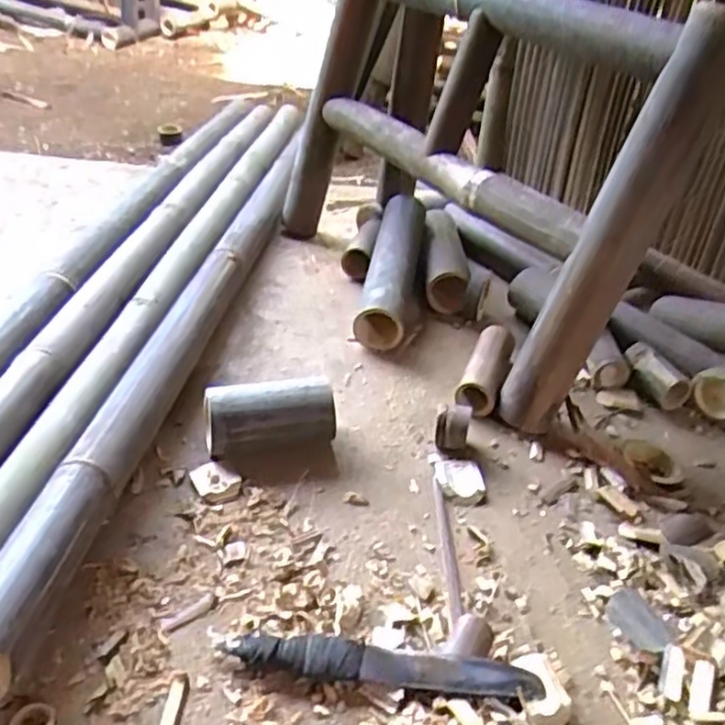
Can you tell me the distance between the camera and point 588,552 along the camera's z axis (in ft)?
2.435

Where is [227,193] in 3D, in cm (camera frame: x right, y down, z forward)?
(-24.0, -30.0, 125.7)

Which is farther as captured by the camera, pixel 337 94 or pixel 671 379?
pixel 337 94

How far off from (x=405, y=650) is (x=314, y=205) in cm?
81.1

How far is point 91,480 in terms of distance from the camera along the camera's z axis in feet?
2.088

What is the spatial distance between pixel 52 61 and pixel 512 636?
2.319 m

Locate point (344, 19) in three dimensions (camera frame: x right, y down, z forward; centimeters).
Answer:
(-2.7, -52.5, 108.6)

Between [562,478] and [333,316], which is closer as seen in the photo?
[562,478]

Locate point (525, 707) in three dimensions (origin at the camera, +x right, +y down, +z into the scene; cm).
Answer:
(13.5, 28.6, 58.8)

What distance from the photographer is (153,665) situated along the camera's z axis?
0.598 m

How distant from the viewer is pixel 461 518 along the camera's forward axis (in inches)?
30.02

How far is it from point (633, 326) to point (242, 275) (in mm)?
584

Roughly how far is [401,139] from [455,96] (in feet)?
0.366

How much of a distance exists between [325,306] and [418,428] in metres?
0.295

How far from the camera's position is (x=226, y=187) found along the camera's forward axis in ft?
4.168

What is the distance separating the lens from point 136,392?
781 millimetres

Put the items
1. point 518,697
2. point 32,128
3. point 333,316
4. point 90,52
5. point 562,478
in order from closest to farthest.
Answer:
1. point 518,697
2. point 562,478
3. point 333,316
4. point 32,128
5. point 90,52

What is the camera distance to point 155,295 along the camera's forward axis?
959mm

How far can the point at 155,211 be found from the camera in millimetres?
1169

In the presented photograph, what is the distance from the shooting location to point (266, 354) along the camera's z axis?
97.2 centimetres

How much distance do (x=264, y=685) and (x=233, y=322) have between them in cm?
53.9

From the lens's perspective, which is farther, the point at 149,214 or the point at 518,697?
the point at 149,214

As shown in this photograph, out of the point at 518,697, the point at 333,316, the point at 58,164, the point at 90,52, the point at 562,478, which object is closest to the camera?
the point at 518,697
